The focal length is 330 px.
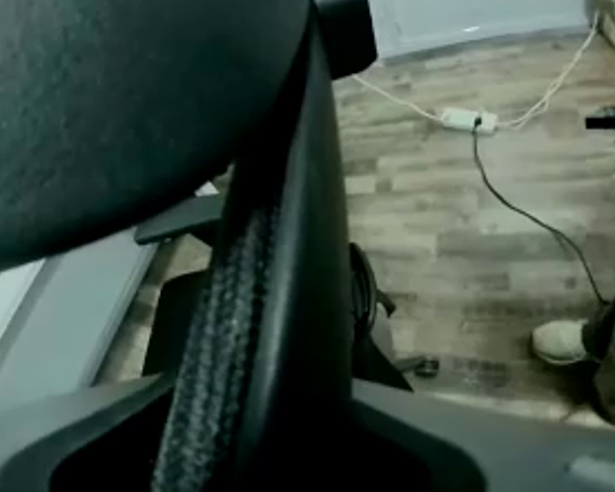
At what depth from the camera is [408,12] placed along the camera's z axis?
1.582 meters

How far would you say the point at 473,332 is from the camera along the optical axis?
95.2 cm

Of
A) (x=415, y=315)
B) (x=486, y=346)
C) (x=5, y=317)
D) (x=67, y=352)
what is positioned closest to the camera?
(x=5, y=317)

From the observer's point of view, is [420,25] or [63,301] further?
[420,25]

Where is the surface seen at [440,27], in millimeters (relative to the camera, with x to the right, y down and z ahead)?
(766, -1146, 1605)

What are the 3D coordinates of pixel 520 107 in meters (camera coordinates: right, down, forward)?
(0.907, -0.544, 1.275)

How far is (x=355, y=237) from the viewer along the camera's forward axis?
4.154ft

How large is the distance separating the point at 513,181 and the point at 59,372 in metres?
1.911

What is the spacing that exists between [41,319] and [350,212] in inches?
51.89

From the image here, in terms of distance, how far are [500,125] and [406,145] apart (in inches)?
15.39

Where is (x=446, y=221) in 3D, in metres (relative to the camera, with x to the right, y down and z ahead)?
(0.483, -0.079, 1.163)

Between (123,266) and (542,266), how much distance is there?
1667 mm

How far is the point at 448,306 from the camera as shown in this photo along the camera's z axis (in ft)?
3.342

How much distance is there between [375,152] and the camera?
1451 mm

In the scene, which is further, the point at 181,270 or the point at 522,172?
the point at 181,270

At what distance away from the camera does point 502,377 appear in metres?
0.863

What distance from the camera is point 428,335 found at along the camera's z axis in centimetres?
99.5

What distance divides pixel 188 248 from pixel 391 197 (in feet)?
3.125

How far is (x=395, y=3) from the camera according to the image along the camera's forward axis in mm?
1559

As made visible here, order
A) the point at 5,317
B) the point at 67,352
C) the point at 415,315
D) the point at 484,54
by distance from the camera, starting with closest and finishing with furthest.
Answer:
the point at 5,317 → the point at 415,315 → the point at 67,352 → the point at 484,54

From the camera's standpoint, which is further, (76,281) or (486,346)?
(76,281)

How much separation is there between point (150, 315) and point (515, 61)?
2.098 meters

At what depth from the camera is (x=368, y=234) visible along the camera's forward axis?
1251mm
